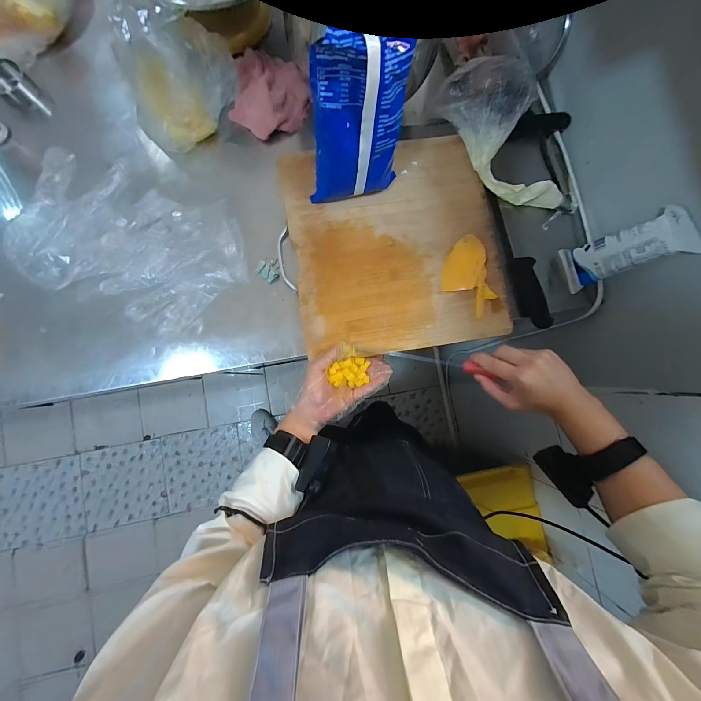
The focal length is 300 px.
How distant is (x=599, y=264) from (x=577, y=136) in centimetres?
24.6

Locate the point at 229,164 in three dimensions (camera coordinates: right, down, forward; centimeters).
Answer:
(-21.0, -32.2, 51.5)

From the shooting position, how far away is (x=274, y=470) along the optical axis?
37.0 centimetres

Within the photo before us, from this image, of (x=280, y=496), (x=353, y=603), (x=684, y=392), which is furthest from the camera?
(x=684, y=392)

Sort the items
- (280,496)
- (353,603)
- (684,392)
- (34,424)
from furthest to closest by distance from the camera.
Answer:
(34,424), (684,392), (280,496), (353,603)

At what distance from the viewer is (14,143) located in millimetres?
493

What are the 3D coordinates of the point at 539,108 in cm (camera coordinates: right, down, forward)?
(34.8, -44.6, 54.9)

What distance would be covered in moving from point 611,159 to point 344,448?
2.027 feet

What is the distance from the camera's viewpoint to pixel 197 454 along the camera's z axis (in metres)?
1.18

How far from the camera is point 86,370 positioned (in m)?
0.45

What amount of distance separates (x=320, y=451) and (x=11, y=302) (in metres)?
0.53

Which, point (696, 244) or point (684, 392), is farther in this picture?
point (684, 392)

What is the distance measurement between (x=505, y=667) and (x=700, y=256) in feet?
1.70

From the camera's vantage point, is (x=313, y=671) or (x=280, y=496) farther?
(x=280, y=496)

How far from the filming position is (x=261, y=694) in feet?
0.51

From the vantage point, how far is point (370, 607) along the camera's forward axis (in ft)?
0.64

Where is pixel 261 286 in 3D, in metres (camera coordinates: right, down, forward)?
(-0.144, -0.104, 0.485)

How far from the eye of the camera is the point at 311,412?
1.374 feet

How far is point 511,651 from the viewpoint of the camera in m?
0.17

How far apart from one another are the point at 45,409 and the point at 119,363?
1.02 m

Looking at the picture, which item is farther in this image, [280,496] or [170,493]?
[170,493]

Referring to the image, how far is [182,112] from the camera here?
456 millimetres
